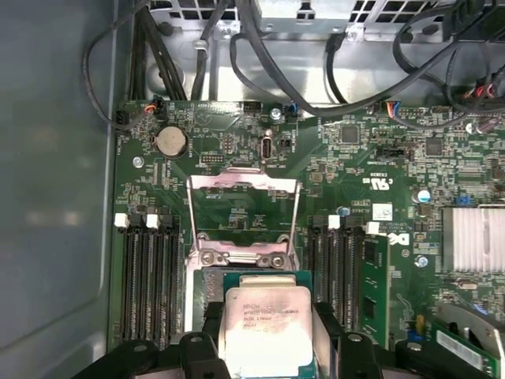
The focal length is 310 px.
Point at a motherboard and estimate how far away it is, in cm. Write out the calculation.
Pixel: (383, 185)
Endpoints: (116, 225), (480, 225)
Size in the image = 480 - 116 = 364 px
True size ≈ 23.4 cm
Depth = focal length * true size / size in the image = 310 * 23.4 / 364 = 19.9 cm
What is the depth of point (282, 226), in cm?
21.3
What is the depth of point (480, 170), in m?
0.213
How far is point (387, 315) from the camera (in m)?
0.176
